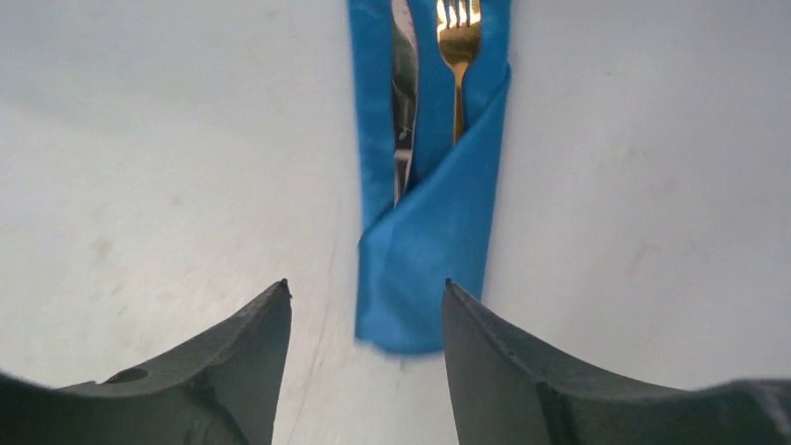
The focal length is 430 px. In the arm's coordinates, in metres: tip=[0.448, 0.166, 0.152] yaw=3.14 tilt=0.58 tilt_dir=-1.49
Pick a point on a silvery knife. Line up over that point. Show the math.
Silvery knife: pixel (405, 57)
Spot straight below the gripper: (377, 205)
Offset right in the picture ≈ 0.016 m
Offset up in the picture ≈ 0.087 m
Picture right, in the arm's axes = (cos(yaw), sin(yaw)) = (cos(3.14), sin(3.14)) = (-1.000, 0.002)
Picture up, in the arm's axes = (-sin(yaw), cos(yaw)) = (-0.002, -1.000)
Move = offset right × picture right + offset up × picture up = 0.016 × (-1.000, 0.002) + 0.087 × (-0.002, -1.000) = (-0.016, -0.087) m
New position = tip + move = (0.448, 0.166) + (-0.016, -0.087) = (0.432, 0.079) m
Distance to move = √((-0.016)² + (-0.087)²) = 0.088 m
Lined up before the move (within 0.02 m)? 0.088 ≥ 0.02, so no
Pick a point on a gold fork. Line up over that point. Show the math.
Gold fork: pixel (458, 25)
Spot straight below the gripper: (377, 205)
Offset right in the picture ≈ 0.045 m
Offset up in the picture ≈ 0.103 m
Picture right, in the arm's axes = (cos(yaw), sin(yaw)) = (cos(3.14), sin(3.14)) = (-1.000, 0.002)
Picture up, in the arm's axes = (-sin(yaw), cos(yaw)) = (-0.002, -1.000)
Move = offset right × picture right + offset up × picture up = 0.045 × (-1.000, 0.002) + 0.103 × (-0.002, -1.000) = (-0.045, -0.103) m
New position = tip + move = (0.448, 0.166) + (-0.045, -0.103) = (0.403, 0.063) m
Distance to move = √((-0.045)² + (-0.103)²) = 0.112 m
Lined up before the move (within 0.02 m)? 0.112 ≥ 0.02, so no
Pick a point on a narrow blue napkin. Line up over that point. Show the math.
Narrow blue napkin: pixel (426, 238)
Spot straight below the gripper: (377, 205)
Offset right in the picture ≈ 0.030 m
Offset up in the picture ≈ -0.018 m
Picture right, in the arm's axes = (cos(yaw), sin(yaw)) = (cos(3.14), sin(3.14)) = (-1.000, 0.002)
Picture up, in the arm's axes = (-sin(yaw), cos(yaw)) = (-0.002, -1.000)
Move = offset right × picture right + offset up × picture up = 0.030 × (-1.000, 0.002) + (-0.018) × (-0.002, -1.000) = (-0.030, 0.018) m
New position = tip + move = (0.448, 0.166) + (-0.030, 0.018) = (0.418, 0.184) m
Distance to move = √((-0.030)² + 0.018²) = 0.035 m
Lined up before the move (within 0.02 m)? 0.035 ≥ 0.02, so no
